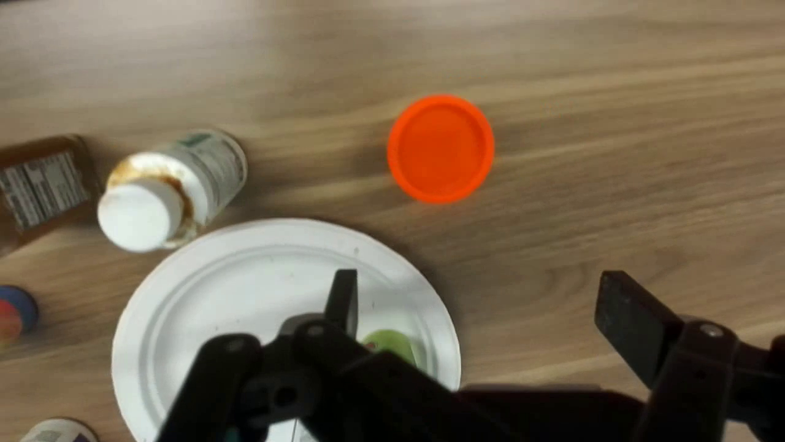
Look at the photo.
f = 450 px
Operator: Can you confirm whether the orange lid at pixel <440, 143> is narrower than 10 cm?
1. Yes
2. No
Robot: 1.
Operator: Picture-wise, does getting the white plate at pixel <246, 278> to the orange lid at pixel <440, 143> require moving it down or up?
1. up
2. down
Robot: 1.
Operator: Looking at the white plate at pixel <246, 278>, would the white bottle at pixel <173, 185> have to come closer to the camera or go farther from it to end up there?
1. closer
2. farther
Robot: 2.
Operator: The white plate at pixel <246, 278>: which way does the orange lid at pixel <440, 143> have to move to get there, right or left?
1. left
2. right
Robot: 1.
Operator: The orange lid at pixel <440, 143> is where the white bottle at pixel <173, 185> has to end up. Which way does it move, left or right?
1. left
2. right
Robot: 2.
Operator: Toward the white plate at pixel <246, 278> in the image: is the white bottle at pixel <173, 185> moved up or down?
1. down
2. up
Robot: 1.
